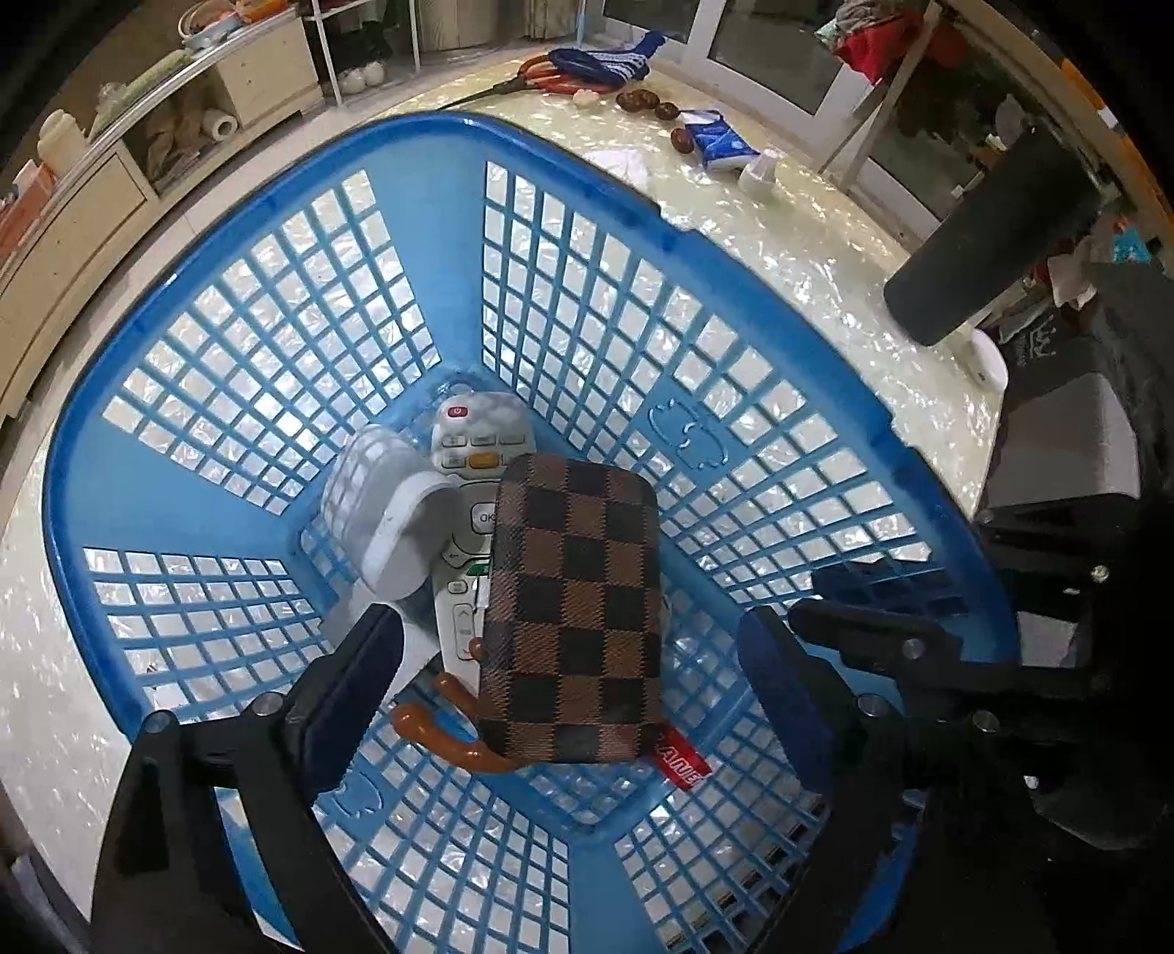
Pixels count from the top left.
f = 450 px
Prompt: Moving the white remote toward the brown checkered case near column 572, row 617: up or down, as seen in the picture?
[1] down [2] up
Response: [1]

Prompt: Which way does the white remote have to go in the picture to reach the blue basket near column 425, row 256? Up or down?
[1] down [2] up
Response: [2]

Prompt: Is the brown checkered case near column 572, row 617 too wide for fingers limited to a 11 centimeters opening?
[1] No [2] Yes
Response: [1]

